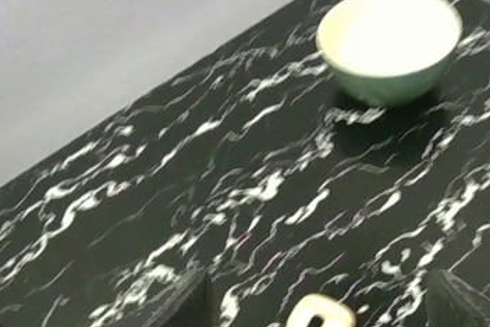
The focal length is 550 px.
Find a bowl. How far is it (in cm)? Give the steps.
Location: (386, 42)
Edge pixels: (334, 77), (452, 5)
Size in pixels = √((452 - 334)² + (77 - 5)²) = 138 px
Actual size ≈ 15.5 cm
Distance = focal length × actual size / size in pixels = 550 × 15.5 / 138 = 61.8 cm
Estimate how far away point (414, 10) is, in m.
0.627
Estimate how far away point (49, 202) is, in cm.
60.1
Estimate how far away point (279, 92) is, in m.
0.668
